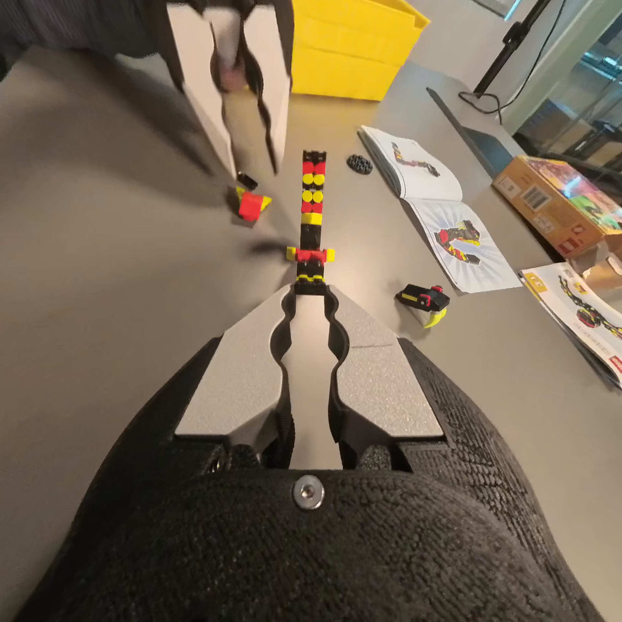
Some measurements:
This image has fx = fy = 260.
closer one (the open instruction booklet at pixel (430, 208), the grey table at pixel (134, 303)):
the grey table
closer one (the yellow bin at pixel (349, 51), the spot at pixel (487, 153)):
the yellow bin at pixel (349, 51)
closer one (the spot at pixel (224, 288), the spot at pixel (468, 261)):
the spot at pixel (224, 288)
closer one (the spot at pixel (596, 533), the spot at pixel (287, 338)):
the spot at pixel (287, 338)
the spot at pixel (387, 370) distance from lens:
8.2 cm
